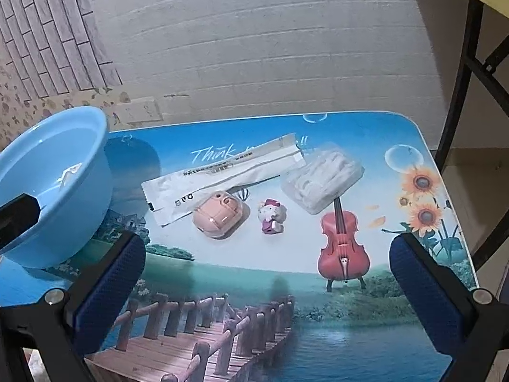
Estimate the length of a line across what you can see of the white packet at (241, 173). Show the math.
Actual span ≈ 18.5 cm
Opposite edges: (150, 205), (301, 153)
Span in pixels = √((301 - 150)² + (205 - 153)²) = 160 px
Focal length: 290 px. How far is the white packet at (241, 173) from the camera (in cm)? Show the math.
Distance from the camera = focal length × actual span / span in pixels = 290 × 18.5 / 160 = 33.5 cm
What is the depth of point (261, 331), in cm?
19.9
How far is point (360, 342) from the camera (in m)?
0.179
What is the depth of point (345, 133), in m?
0.376
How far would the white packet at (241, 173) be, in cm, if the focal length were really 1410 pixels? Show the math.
Distance from the camera = focal length × actual span / span in pixels = 1410 × 18.5 / 160 = 163.0 cm
